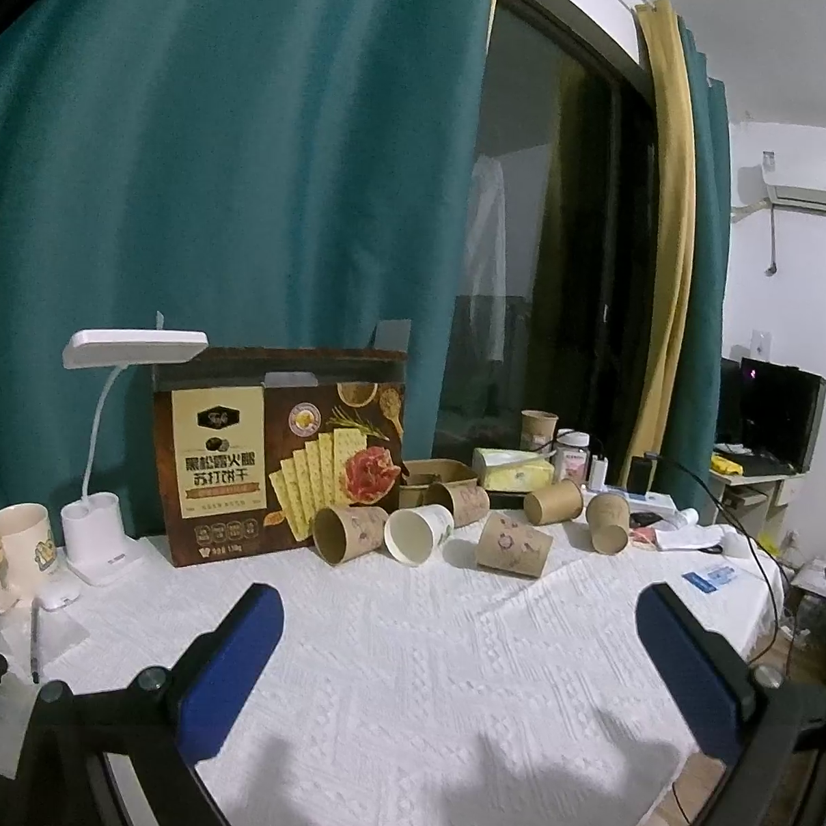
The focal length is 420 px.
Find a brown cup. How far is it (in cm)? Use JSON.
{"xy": [350, 533], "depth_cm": 49.2}
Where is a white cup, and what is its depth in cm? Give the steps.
Position in the image: (419, 535)
Opposite edges: (394, 511), (437, 548)
Size in the image = √((437 - 394)² + (548 - 511)²) = 57 px
Physical size ≈ 7.2 cm
Distance from the camera = focal length × physical size / size in the image = 420 × 7.2 / 57 = 53.1 cm
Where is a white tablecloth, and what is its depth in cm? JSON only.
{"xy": [436, 682], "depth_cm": 33.7}
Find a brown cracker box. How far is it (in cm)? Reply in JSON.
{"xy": [285, 464], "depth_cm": 49.0}
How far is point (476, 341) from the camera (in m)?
1.539
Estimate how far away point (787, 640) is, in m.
1.453
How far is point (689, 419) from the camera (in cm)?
114.5
